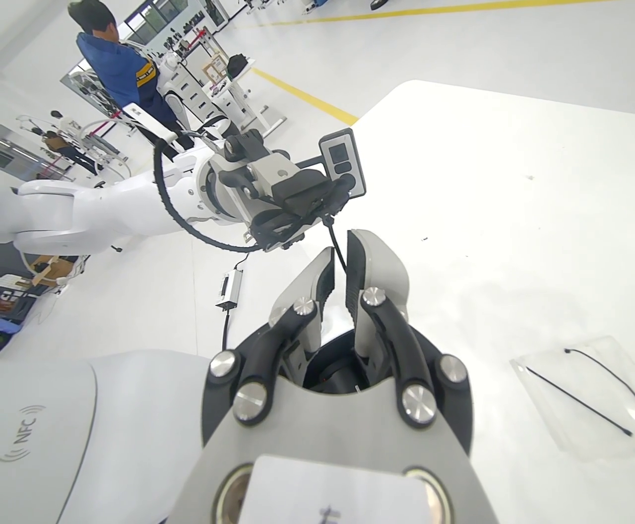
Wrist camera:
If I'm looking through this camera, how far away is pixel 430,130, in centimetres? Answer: 55.7
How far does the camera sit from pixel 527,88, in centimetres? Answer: 136.5
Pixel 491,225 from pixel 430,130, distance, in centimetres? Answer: 31.0
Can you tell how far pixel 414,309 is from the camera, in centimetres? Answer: 37.8
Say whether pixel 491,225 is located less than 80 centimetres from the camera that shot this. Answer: yes
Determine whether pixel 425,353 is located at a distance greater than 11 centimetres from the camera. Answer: no
